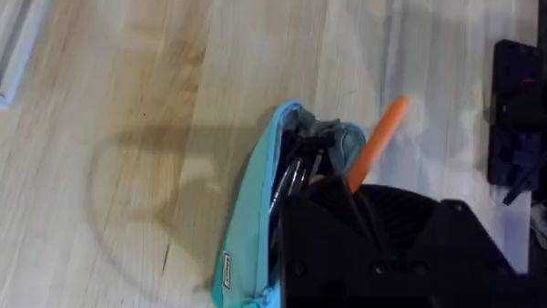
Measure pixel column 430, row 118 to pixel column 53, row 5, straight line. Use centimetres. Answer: About 46.1 centimetres
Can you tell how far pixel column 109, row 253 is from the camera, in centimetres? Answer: About 33.9 centimetres
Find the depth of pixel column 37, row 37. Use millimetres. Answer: About 355 millimetres
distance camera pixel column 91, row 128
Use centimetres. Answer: About 35.2 centimetres
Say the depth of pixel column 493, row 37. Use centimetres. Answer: About 46.1 centimetres
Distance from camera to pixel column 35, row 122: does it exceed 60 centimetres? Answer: Nope
